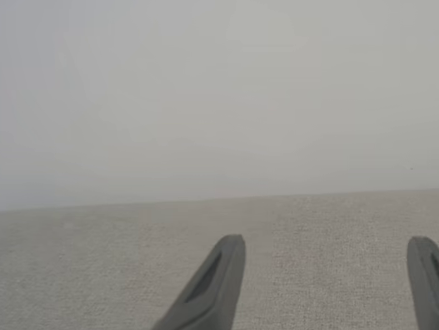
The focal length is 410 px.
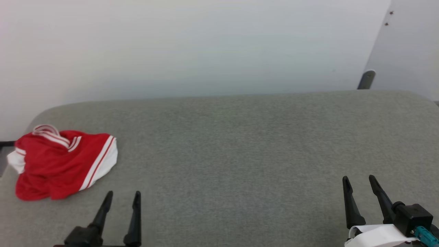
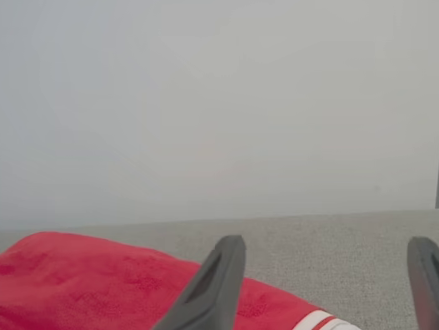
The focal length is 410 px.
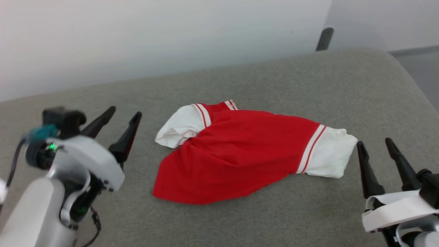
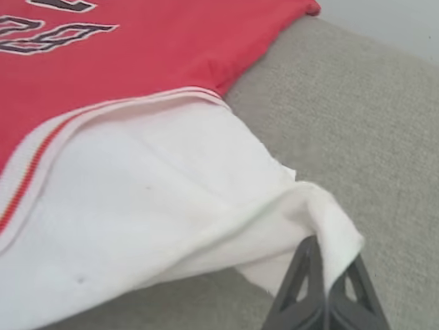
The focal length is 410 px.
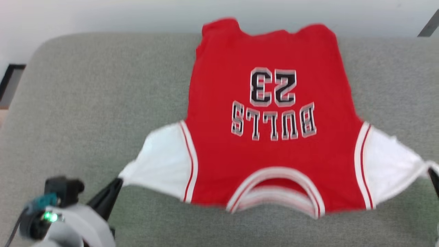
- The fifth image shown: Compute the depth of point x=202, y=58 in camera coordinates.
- 269 mm
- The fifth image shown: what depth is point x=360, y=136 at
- 239 mm
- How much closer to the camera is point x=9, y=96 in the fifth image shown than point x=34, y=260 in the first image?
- 214 mm
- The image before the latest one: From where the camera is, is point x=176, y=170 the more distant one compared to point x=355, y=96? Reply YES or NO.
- NO
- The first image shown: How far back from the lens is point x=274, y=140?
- 633 mm
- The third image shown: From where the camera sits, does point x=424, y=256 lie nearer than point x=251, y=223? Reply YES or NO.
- YES
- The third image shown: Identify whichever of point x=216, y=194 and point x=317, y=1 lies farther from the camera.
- Point x=216, y=194
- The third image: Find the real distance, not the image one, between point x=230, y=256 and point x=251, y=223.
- 390 mm
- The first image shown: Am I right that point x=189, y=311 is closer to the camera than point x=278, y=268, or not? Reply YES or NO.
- YES
